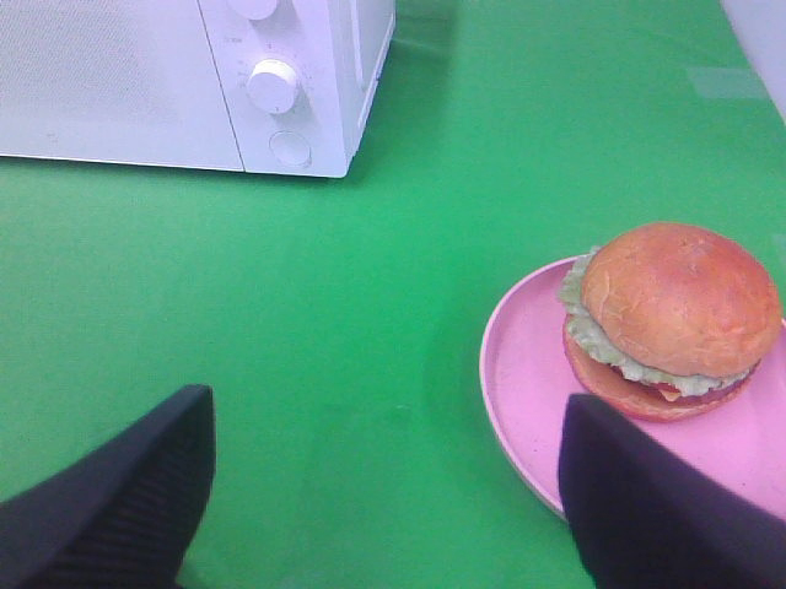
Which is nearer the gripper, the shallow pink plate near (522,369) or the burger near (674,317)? burger
